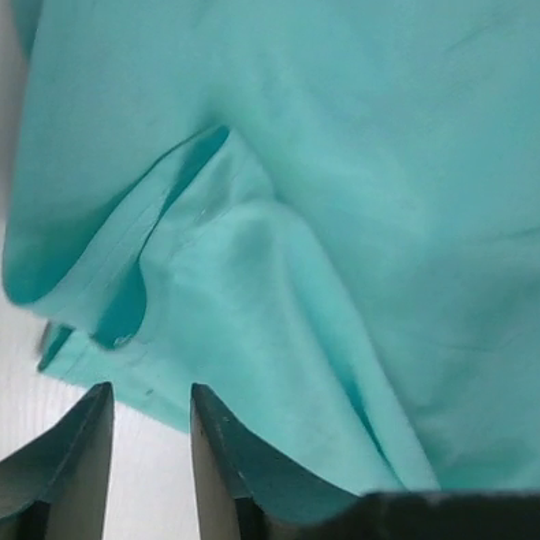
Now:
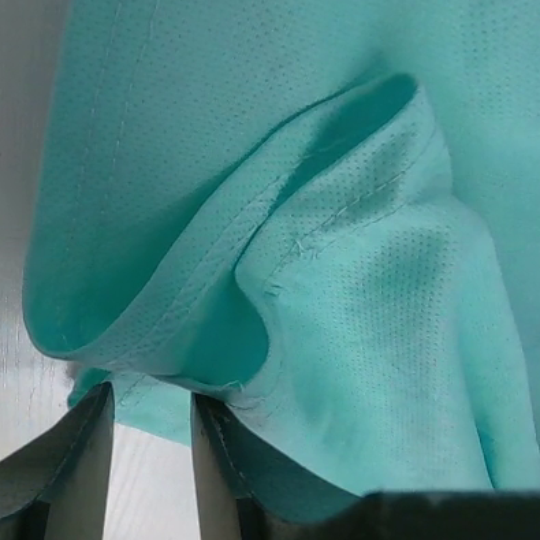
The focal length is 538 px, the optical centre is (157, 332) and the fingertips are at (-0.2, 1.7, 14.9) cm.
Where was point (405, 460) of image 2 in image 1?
[291, 406]
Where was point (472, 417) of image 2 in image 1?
[330, 366]
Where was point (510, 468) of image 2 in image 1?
[376, 412]
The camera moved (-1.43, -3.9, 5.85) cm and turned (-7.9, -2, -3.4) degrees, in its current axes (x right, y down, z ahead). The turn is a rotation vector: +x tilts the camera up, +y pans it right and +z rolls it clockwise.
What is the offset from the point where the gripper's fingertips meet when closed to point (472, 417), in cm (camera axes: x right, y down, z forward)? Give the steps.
Same point in image 1: (330, 366)
Lens distortion: small
Corrected for the turn = (330, 366) rotated by (7.9, 2, 3.4) degrees = (351, 303)
Parallax in x = 351 - 472 = -121 px
Pixels from centre = 351 - 157 = 194 px
Depth = (focal length × move right - pixels from centre × move ahead) / parallax = (538 × (-1.43) - 194 × 5.85) / (-121) = (-769.34 - 1134.9) / (-121) = -1904.24 / (-121) = 15.7 cm
Right of the camera = (x - centre x) × depth / focal length = (472 - 157) × 15.7 / 538 = 9.2 cm
Down from the camera = (y - centre y) × depth / focal length = (417 - 332) × 15.7 / 538 = 2.5 cm
Offset = (right, down, depth) - fingertips = (9.2, 2.5, 15.7) - (-0.2, 1.7, 14.9) = (9.4, 0.8, 0.8) cm
Between the fingers? no
